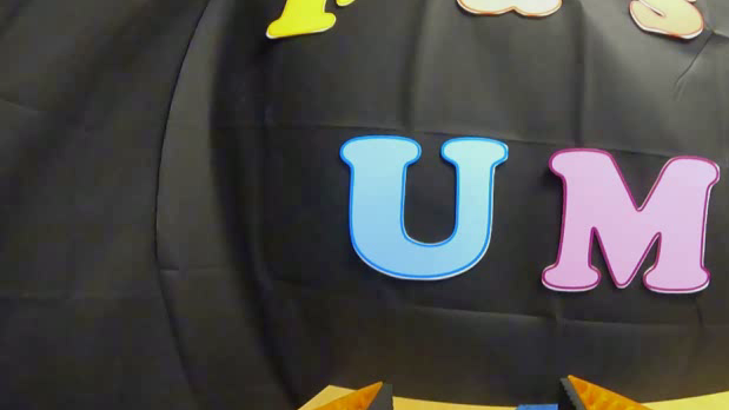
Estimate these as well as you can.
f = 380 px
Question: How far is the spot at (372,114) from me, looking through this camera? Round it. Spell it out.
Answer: Thirty inches

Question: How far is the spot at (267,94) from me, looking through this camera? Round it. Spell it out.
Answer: Thirty-four inches

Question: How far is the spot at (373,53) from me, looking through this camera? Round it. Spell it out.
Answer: Thirty inches

